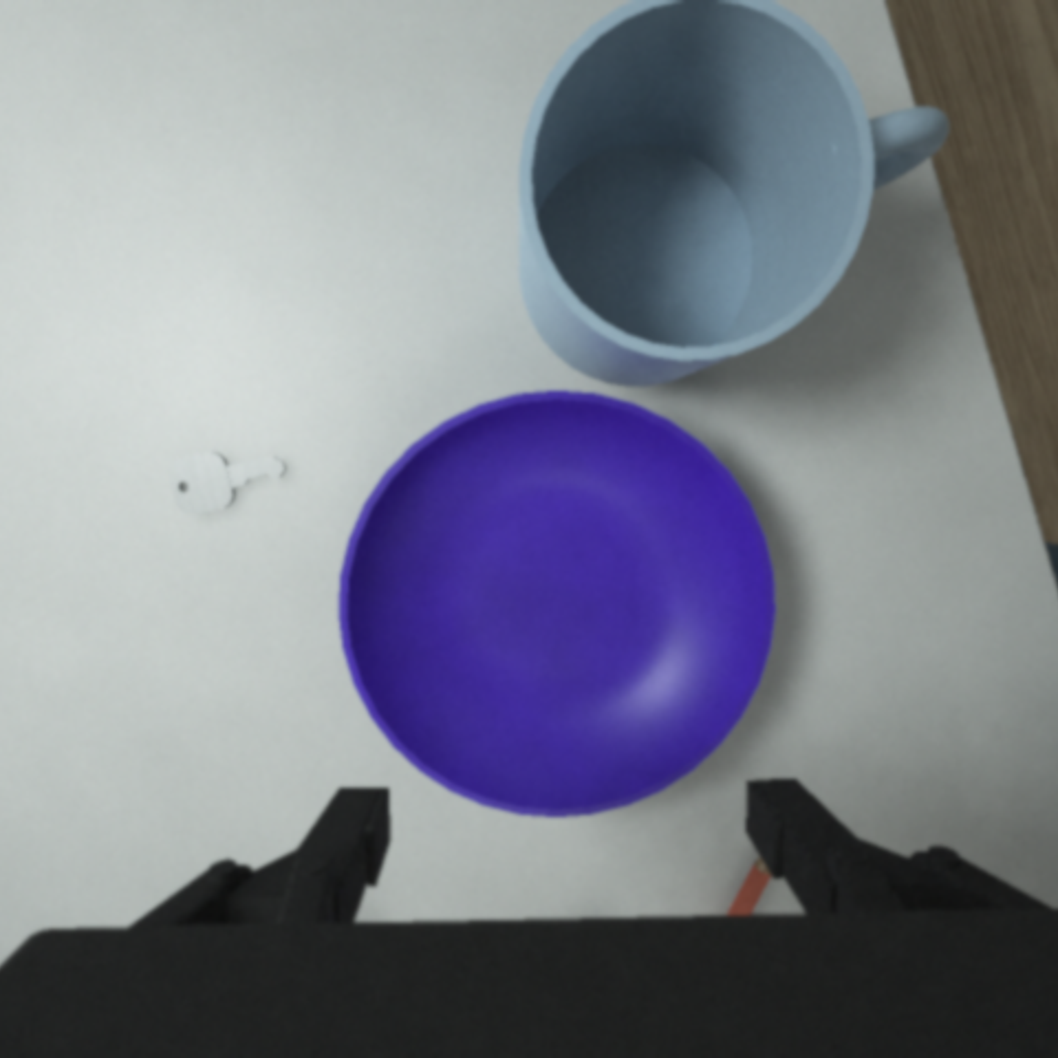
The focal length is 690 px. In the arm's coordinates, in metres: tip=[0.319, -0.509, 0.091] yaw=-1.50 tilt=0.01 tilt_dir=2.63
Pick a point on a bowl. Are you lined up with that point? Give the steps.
Bowl: at (556, 605)
Where the gripper would land: (546, 651)
Offset right in the picture ≈ 0.003 m
Offset up in the picture ≈ 0.018 m
Picture right, in the arm's axes = (cos(yaw), sin(yaw)) = (cos(-1.50), sin(-1.50)) = (0.071, -0.997)
Picture up, in the arm's axes = (-sin(yaw), cos(yaw)) = (0.997, 0.071)
Move = offset right · picture right + offset up · picture up = 0.003 · (0.071, -0.997) + 0.018 · (0.997, 0.071) = (0.018, -0.002) m
Target = tip + move = (0.319, -0.509) + (0.018, -0.002) = (0.337, -0.511) m
Length of the move = √(0.018² + (-0.002)²) = 0.018 m
Lined up (within 0.02 m)? 0.018 < 0.02, so yes
